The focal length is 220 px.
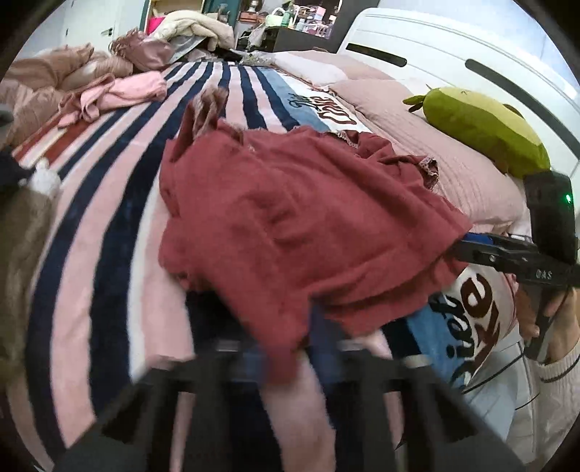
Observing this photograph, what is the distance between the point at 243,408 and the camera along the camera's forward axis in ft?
0.31

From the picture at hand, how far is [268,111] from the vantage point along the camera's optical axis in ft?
1.26

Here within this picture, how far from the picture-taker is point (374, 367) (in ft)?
0.21

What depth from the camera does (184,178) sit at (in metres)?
0.12

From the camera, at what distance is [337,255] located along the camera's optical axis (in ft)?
0.41

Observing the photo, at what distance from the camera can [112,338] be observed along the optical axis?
9.5 centimetres

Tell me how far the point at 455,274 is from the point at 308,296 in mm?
159

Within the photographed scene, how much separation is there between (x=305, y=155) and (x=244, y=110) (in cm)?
29.6

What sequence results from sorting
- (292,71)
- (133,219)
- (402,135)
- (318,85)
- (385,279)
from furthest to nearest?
(292,71)
(318,85)
(402,135)
(133,219)
(385,279)

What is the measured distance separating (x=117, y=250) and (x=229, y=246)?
10.2 cm

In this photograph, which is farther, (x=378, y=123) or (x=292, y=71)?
(x=292, y=71)

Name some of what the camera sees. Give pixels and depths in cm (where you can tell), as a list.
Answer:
- striped blanket [108,203]: 15.6 cm
- green plush toy [482,131]
- crumpled pink garment [123,90]

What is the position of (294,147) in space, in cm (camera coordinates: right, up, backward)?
(0.6, 7.9, -16.8)

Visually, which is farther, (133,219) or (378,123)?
(378,123)

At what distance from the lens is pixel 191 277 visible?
0.12m

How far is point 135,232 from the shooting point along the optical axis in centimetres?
14.6

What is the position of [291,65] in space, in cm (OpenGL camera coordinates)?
(2.2, 79.1, -74.5)

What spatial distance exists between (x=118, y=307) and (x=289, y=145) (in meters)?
0.18
